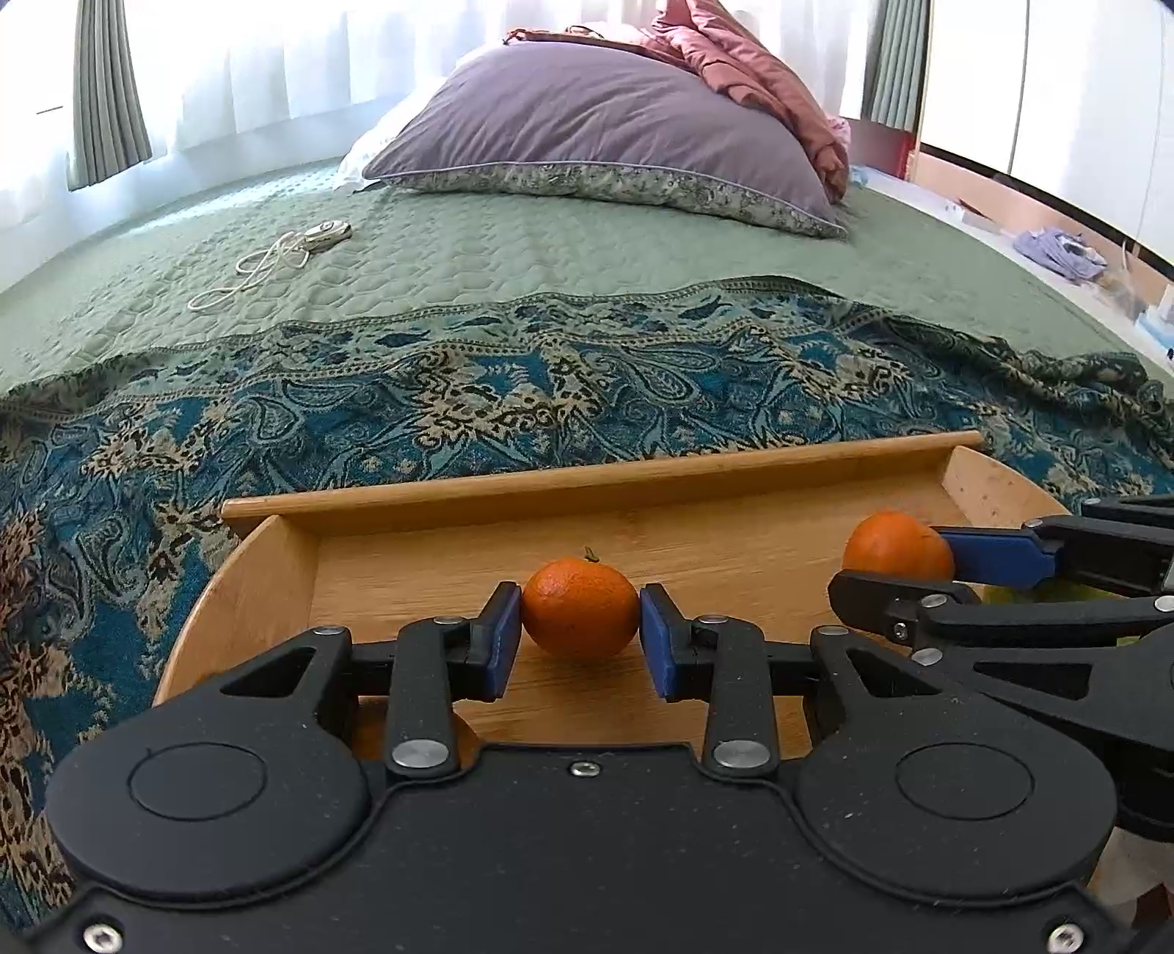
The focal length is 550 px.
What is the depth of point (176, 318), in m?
0.41
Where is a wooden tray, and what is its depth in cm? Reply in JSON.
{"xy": [743, 534], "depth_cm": 21.0}
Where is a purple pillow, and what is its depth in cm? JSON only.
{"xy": [605, 124], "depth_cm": 62.4}
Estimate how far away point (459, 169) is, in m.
0.67
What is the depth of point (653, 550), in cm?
20.2
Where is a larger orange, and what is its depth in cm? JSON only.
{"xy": [580, 607], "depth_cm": 13.8}
